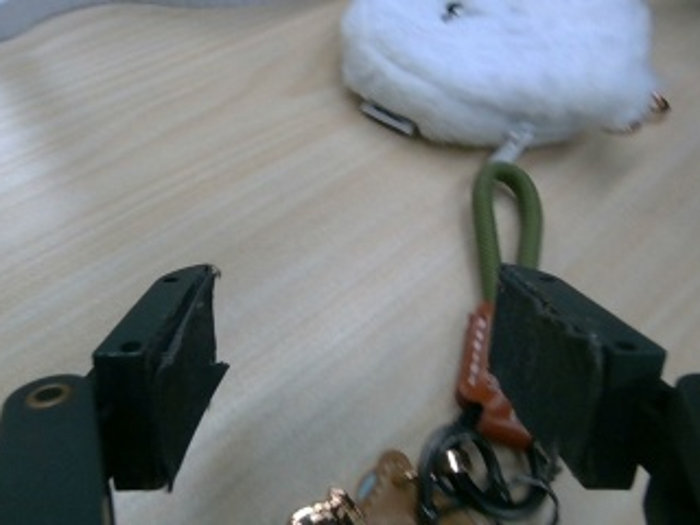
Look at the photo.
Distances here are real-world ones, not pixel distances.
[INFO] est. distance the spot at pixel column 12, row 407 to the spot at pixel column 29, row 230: 11.6 cm
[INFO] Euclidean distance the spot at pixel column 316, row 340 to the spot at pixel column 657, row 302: 11.8 cm
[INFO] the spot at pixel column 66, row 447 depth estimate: 5.3 cm
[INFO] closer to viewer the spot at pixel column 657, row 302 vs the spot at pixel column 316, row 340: the spot at pixel column 316, row 340
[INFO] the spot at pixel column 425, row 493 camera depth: 11.6 cm
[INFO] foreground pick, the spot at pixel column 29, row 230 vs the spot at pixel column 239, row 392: the spot at pixel column 239, row 392
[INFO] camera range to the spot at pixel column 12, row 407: 5.9 cm
